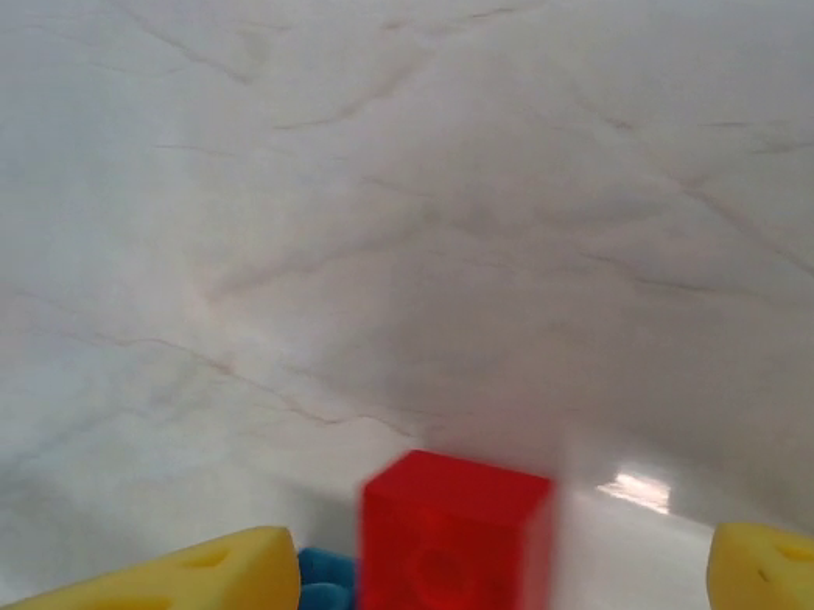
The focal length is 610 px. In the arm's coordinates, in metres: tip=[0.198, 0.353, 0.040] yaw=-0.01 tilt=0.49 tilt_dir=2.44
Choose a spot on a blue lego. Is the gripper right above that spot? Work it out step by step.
Blue lego: pixel (319, 604)
Going straight down, the gripper lands at: (521, 529)
Offset right in the image ≈ -0.049 m
Offset up in the image ≈ -0.029 m
Image right, in the arm's axes = (cos(yaw), sin(yaw)) = (cos(-0.01), sin(-0.01)) = (1.000, -0.010)
Image up, in the arm's axes = (-sin(yaw), cos(yaw)) = (0.010, 1.000)
Move = offset right × image right + offset up × image up = -0.049 × (1.000, -0.010) + (-0.029) × (0.010, 1.000) = (-0.049, -0.029) m
New position = tip + move = (0.198, 0.353) + (-0.049, -0.029) = (0.149, 0.324) m
Distance to move = √((-0.049)² + (-0.029)²) = 0.057 m
Lined up (within 0.02 m)? 0.057 ≥ 0.02, so no
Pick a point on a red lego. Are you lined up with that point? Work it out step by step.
Red lego: pixel (450, 581)
Going straight down, the gripper lands at: (521, 529)
Offset right in the image ≈ -0.013 m
Offset up in the image ≈ -0.012 m
Image right, in the arm's axes = (cos(yaw), sin(yaw)) = (cos(-0.01), sin(-0.01)) = (1.000, -0.010)
Image up, in the arm's axes = (-sin(yaw), cos(yaw)) = (0.010, 1.000)
Move = offset right × image right + offset up × image up = -0.013 × (1.000, -0.010) + (-0.012) × (0.010, 1.000) = (-0.013, -0.012) m
New position = tip + move = (0.198, 0.353) + (-0.013, -0.012) = (0.185, 0.341) m
Distance to move = √((-0.013)² + (-0.012)²) = 0.018 m
Lined up (within 0.02 m)? 0.018 < 0.02, so yes
